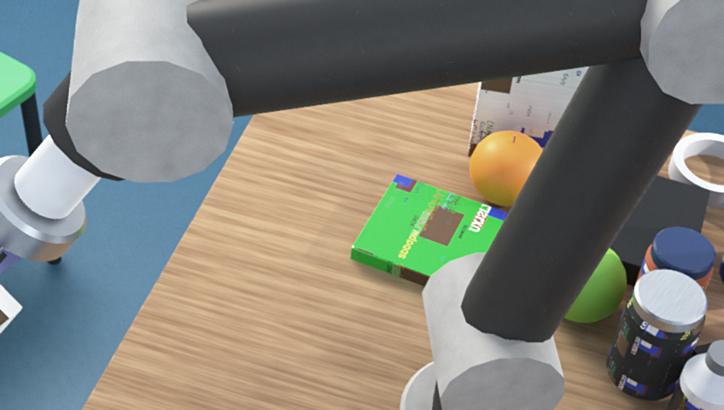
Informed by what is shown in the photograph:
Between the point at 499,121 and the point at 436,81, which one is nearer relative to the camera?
the point at 436,81

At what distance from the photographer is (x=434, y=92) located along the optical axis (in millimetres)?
1460

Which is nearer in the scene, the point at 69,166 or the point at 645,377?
the point at 69,166

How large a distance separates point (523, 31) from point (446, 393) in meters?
0.344

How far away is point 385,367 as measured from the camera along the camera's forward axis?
1.168 meters

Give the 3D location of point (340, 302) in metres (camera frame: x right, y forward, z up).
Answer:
(-0.022, 1.221, -0.098)

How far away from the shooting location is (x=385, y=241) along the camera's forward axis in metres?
1.260

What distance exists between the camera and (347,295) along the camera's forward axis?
4.031ft

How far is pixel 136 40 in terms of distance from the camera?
0.737 metres

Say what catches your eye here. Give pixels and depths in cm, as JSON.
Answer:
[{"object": "jar", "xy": [656, 334], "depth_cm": 109.1}]

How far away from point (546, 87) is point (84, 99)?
2.193 ft

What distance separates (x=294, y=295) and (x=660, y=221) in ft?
1.293

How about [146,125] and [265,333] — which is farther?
[265,333]

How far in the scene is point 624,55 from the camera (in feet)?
2.529

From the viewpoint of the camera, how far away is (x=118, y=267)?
2399 mm

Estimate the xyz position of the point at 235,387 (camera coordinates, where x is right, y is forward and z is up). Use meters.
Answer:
(-0.118, 1.140, -0.170)

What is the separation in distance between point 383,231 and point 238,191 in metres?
0.169

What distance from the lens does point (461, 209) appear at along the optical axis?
51.19 inches
